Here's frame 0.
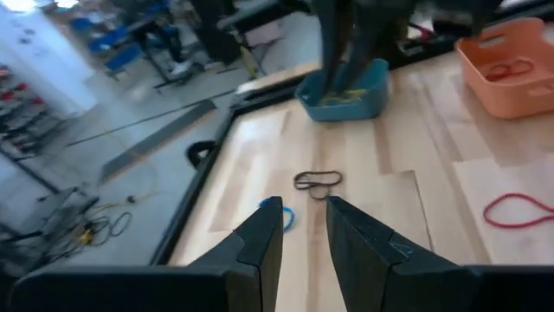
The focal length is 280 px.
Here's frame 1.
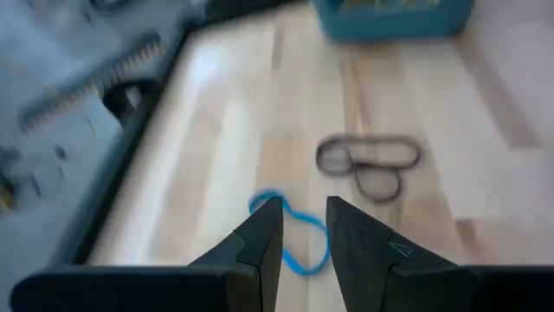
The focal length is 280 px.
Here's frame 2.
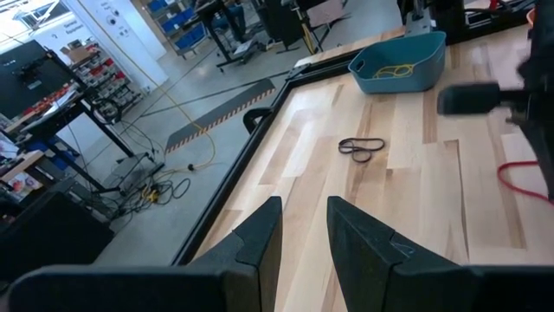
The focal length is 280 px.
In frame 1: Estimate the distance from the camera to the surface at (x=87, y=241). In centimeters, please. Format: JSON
{"value_cm": 23.5}
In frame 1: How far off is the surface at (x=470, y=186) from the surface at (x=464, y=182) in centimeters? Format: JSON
{"value_cm": 0.4}
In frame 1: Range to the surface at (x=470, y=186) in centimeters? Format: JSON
{"value_cm": 17.3}
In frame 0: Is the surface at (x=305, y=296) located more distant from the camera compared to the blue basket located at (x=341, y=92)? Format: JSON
{"value": true}
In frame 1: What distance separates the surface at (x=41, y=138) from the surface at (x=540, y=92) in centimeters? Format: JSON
{"value_cm": 290.2}
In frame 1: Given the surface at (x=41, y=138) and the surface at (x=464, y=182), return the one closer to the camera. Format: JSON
{"value": "surface at (x=464, y=182)"}
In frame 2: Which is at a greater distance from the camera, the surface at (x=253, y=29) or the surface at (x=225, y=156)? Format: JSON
{"value": "surface at (x=253, y=29)"}
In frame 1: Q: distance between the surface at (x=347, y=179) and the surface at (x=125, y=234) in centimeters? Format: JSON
{"value_cm": 19.1}
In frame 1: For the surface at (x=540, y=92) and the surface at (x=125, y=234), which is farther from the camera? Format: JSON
{"value": "surface at (x=125, y=234)"}
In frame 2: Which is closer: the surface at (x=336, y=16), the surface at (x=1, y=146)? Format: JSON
{"value": "surface at (x=1, y=146)"}
